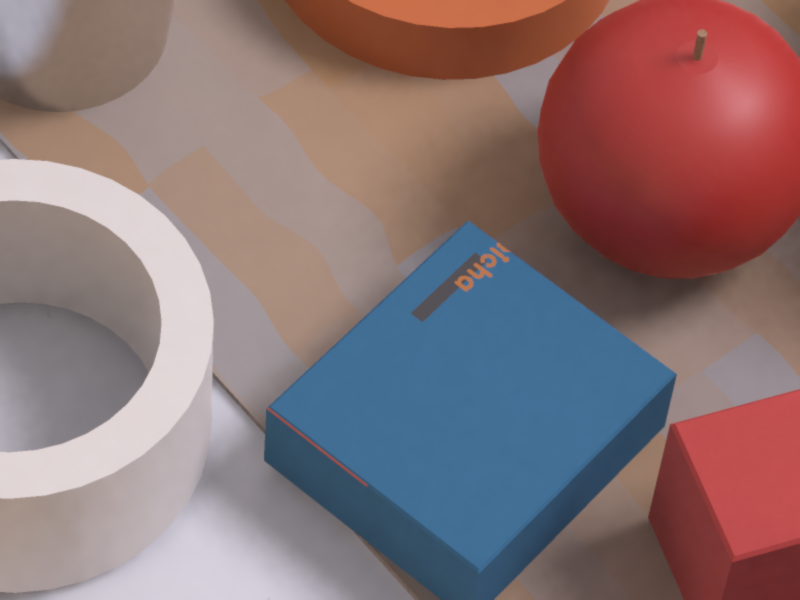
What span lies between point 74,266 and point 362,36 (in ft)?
0.386

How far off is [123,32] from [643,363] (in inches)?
6.70

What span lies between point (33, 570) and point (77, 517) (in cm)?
2.5

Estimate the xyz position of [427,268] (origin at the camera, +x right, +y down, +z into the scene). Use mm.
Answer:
(7, -8, 914)

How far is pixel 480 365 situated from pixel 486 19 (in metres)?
0.117

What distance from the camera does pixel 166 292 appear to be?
881mm

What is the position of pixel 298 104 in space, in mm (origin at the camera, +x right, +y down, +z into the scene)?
(-29, -55, 976)

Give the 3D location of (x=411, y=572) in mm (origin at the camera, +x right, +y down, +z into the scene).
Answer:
(3, 70, 892)

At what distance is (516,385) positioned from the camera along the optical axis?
0.896m

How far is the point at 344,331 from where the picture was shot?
36.81 inches

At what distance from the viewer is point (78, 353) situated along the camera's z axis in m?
0.929

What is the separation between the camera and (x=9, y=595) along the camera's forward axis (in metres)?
0.887

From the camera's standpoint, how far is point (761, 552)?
849 millimetres

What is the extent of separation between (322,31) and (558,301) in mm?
126

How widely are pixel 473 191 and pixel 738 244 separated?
0.284 feet

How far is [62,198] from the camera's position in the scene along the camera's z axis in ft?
2.937

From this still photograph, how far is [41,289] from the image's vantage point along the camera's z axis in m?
0.928

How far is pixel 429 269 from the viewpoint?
91.4 cm
